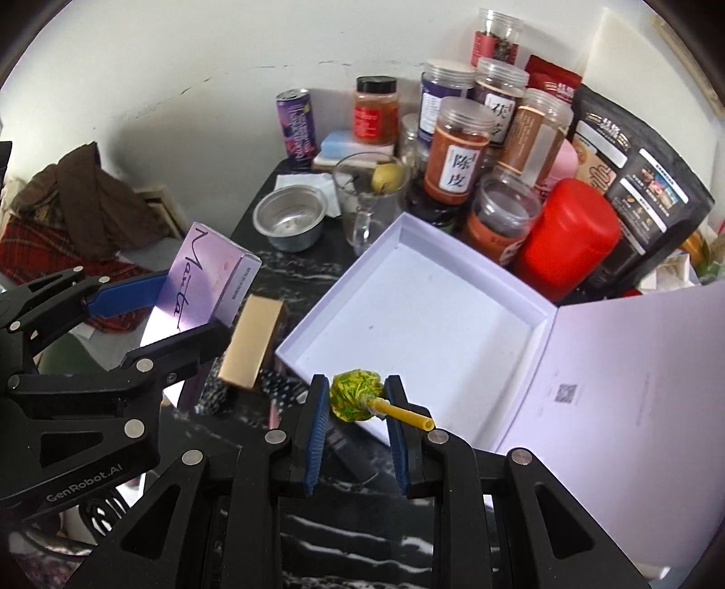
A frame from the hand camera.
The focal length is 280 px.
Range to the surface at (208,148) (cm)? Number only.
49.3
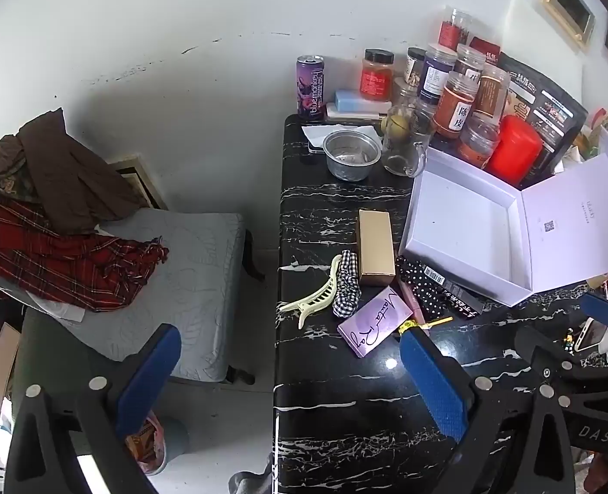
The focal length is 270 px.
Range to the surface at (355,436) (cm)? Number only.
25.1
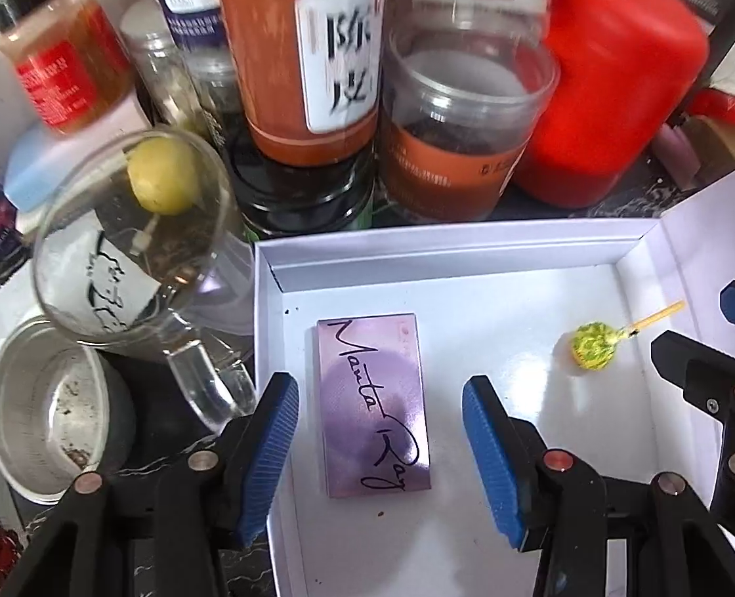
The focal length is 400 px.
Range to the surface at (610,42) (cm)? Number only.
12.9
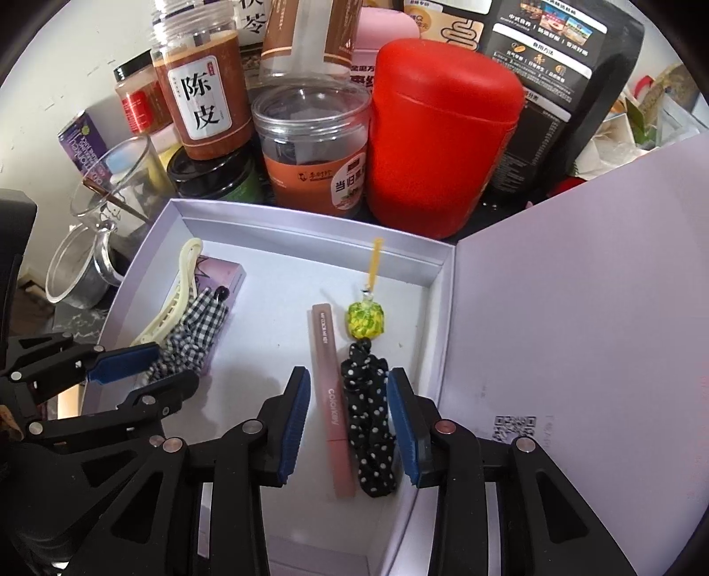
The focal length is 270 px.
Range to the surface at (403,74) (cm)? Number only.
11.0
